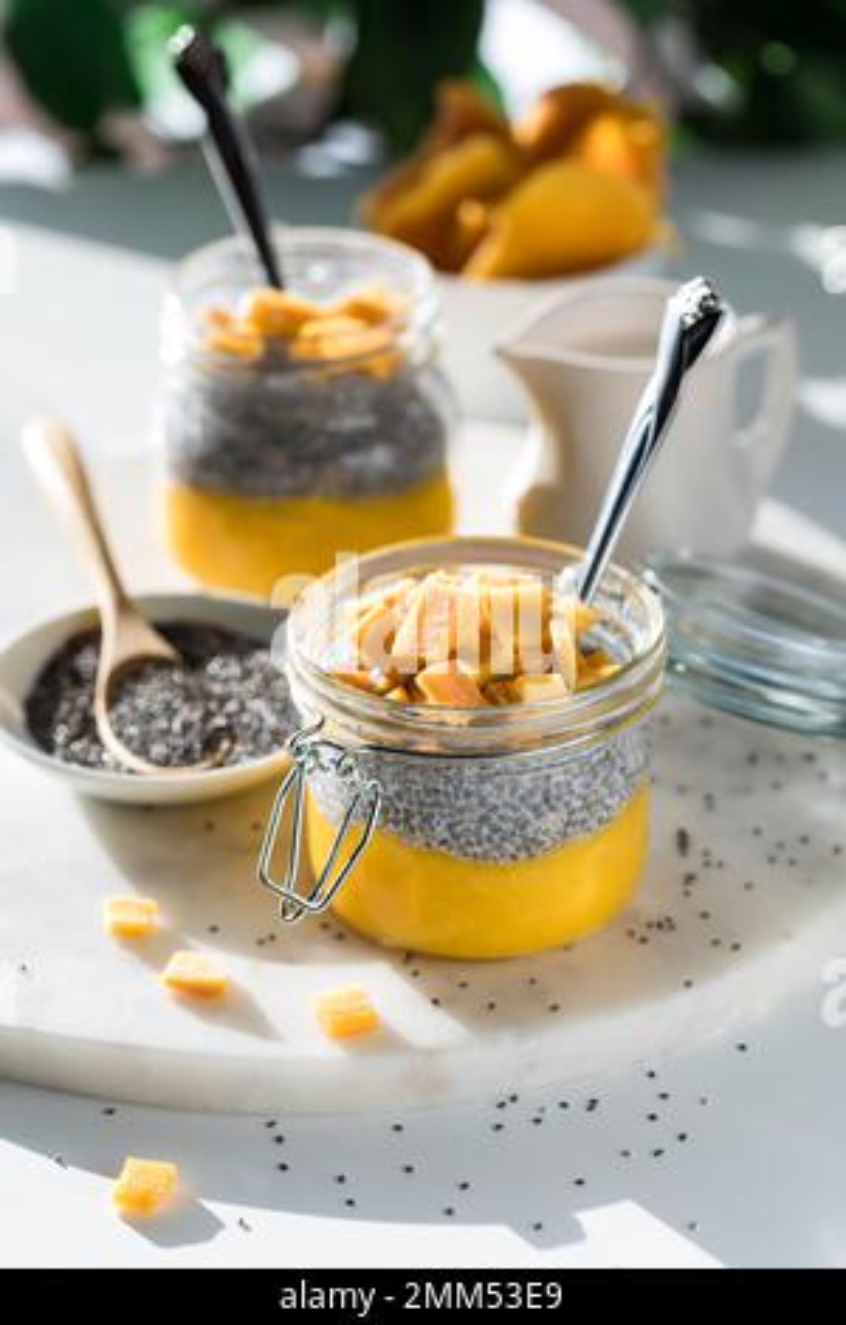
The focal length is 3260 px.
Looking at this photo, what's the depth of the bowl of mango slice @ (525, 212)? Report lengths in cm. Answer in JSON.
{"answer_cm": 109.9}

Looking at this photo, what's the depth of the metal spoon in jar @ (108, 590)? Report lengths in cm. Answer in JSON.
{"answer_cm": 94.8}

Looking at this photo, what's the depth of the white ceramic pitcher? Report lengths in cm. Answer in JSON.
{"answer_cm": 96.0}

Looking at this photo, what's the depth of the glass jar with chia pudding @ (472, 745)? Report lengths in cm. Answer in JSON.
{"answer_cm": 81.1}

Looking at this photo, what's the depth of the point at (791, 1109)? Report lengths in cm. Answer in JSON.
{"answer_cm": 80.0}

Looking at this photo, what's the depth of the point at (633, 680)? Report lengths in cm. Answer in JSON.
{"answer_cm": 82.9}

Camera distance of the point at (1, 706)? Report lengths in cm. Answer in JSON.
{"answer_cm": 91.5}

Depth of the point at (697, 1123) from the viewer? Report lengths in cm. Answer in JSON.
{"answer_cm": 79.6}

